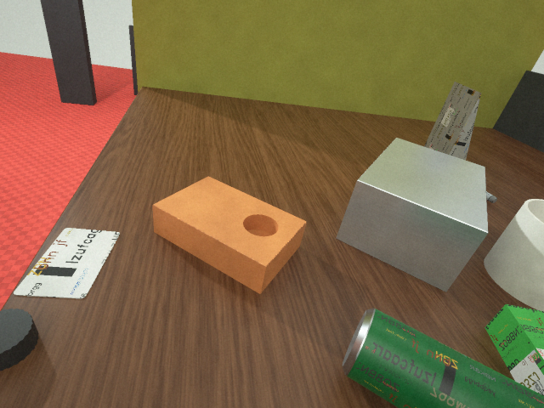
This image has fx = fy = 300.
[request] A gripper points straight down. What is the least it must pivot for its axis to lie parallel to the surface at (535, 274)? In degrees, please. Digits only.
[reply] 1
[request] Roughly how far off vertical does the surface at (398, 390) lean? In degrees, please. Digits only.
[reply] 13
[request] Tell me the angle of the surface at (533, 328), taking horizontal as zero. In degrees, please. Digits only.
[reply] 0
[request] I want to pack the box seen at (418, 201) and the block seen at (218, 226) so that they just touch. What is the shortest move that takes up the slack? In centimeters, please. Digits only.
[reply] 5.2
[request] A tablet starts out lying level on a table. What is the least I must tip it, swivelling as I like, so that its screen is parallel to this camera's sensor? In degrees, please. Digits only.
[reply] 57
